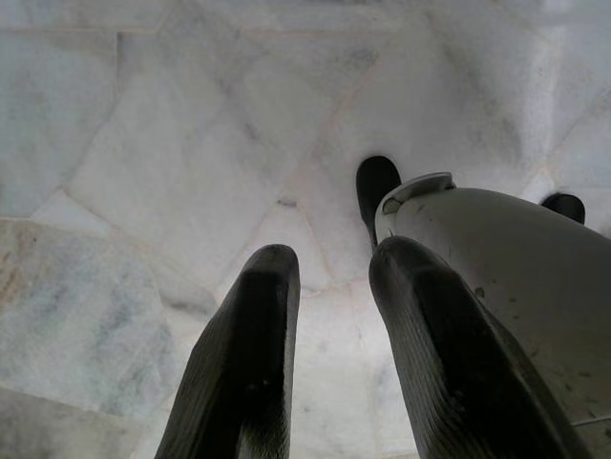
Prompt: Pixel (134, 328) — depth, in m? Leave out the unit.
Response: 0.702

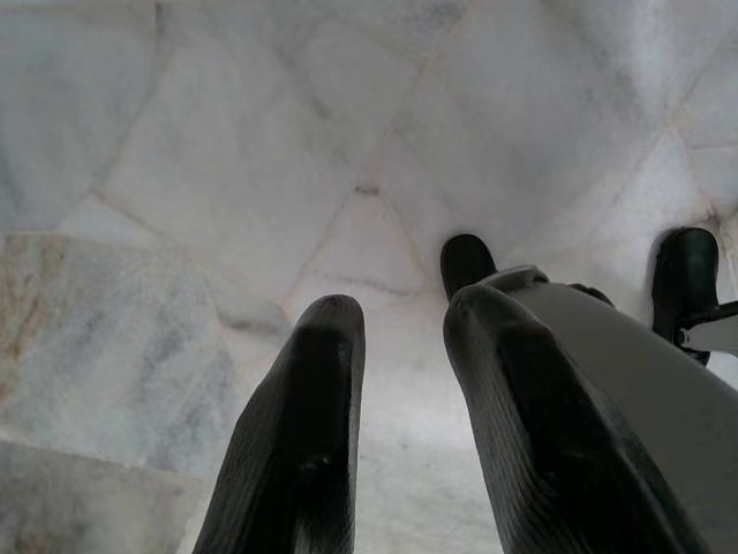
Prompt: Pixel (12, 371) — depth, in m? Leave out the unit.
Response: 0.723

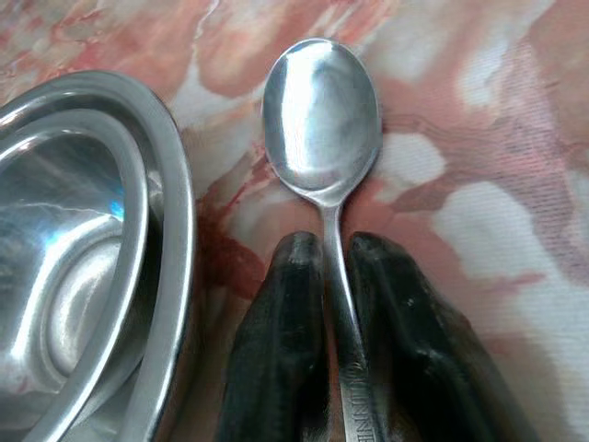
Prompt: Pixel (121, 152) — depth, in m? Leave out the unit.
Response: 0.107

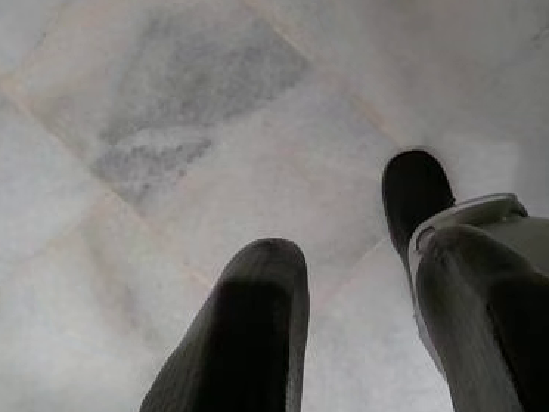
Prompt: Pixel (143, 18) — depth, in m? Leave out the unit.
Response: 0.669

